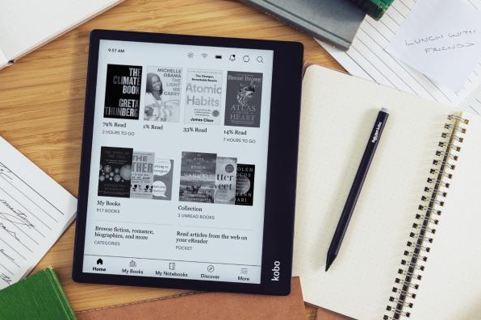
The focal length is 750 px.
At what distance from the camera does the e-reader tablet seen at (189, 163) appear (metres)? Tell me briefly.
Around 0.661 m.
At what distance from the camera does the spiral binding coil seen at (426, 221) appear (metres)? Tell me briefly.
Around 0.671 m.
At what distance from the camera does point (102, 201) appear (metres)? Tell me briefly.
Around 0.662 m.
At what distance from the camera does point (324, 151) appear (metres)? Tell me briefly.
Around 0.677 m.
At what distance from the camera does the stylus pen seen at (357, 187) appear (metres)? Tell me briefly.
Around 0.667 m.
